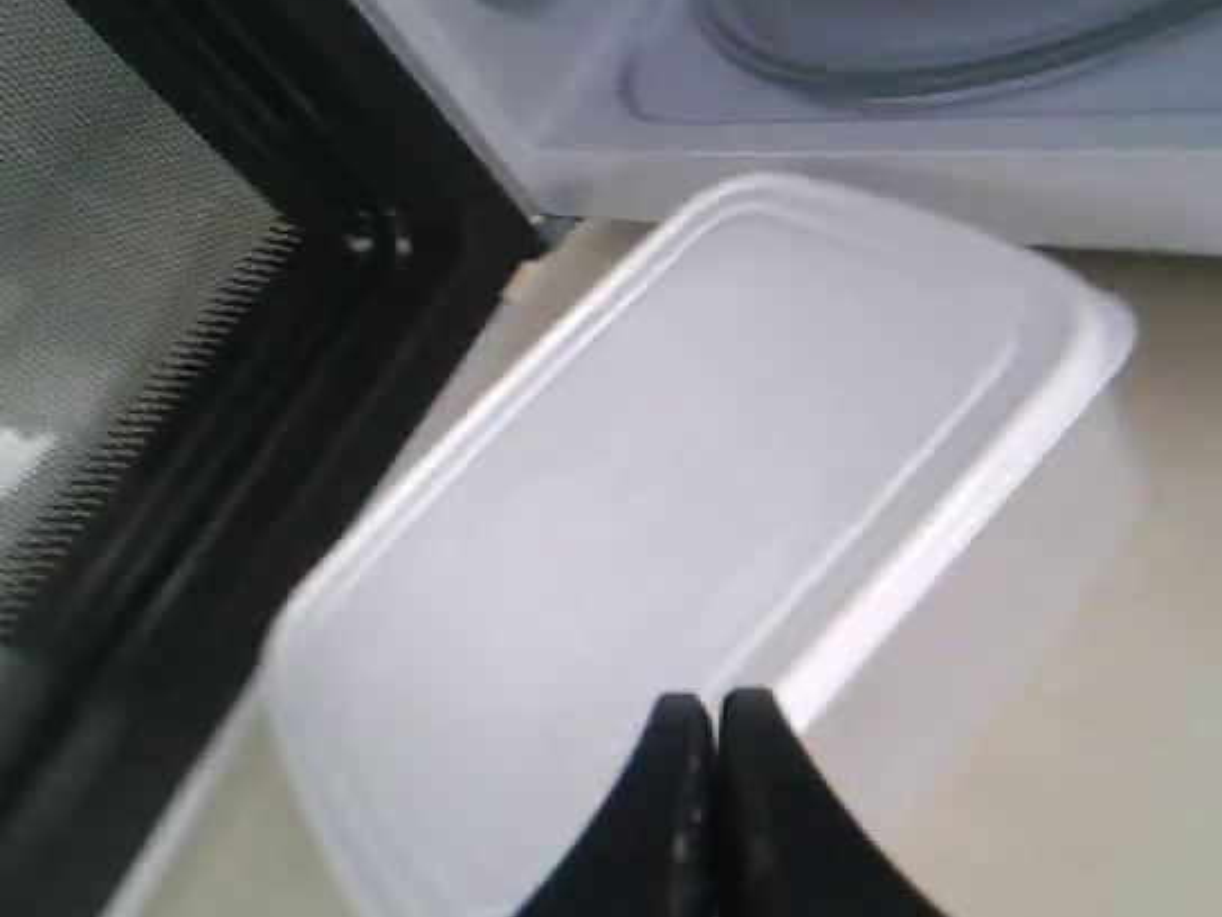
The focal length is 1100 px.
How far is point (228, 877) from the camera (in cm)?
32.2
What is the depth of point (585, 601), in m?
0.234
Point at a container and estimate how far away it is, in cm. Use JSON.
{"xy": [746, 470], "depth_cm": 23.2}
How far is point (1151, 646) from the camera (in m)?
0.228
